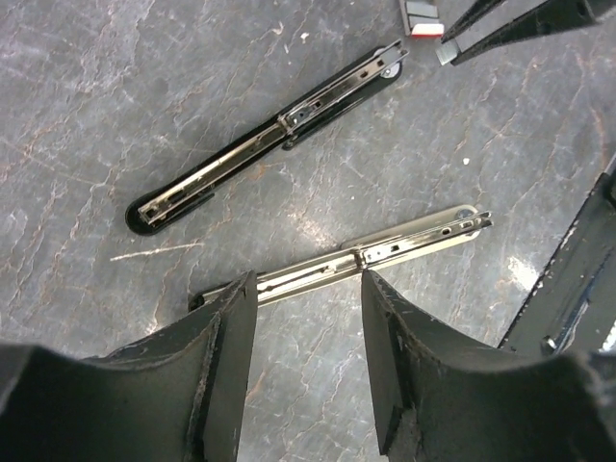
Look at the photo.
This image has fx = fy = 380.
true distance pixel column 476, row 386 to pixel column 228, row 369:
0.068 m
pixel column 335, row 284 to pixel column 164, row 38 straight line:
0.252 m
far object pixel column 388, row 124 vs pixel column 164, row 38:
Pixel column 388, row 124
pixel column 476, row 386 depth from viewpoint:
0.047 m
